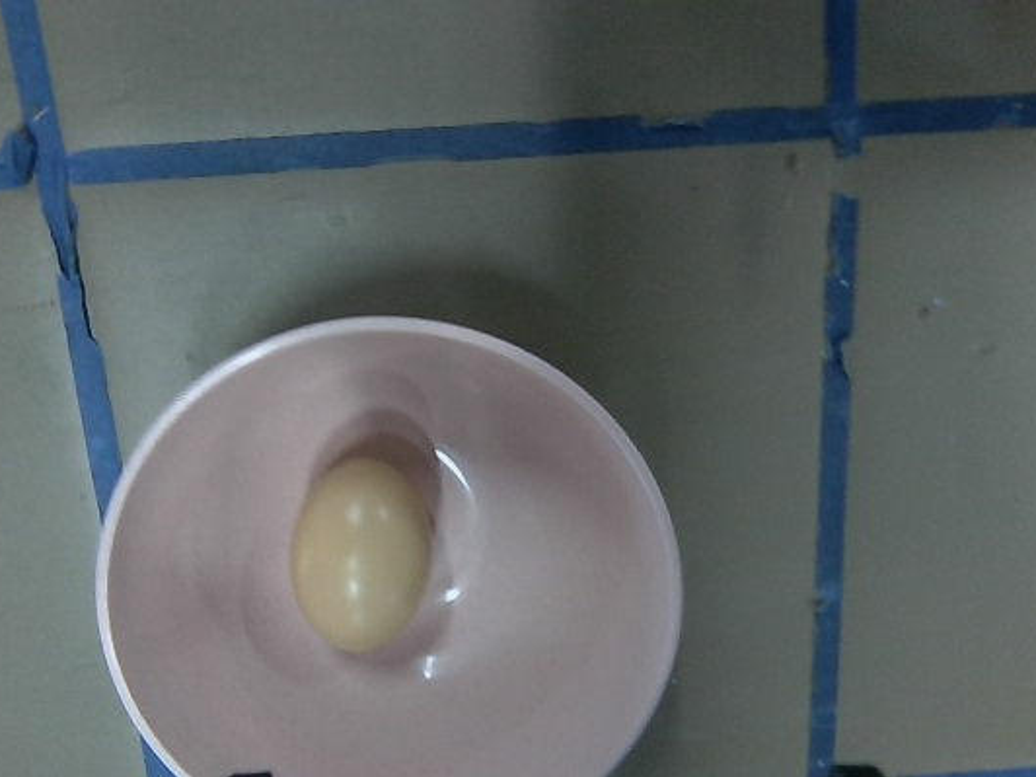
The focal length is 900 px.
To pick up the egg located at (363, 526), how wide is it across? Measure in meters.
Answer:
0.040m
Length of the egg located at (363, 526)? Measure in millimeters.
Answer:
57mm
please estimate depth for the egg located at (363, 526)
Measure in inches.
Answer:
10.2in
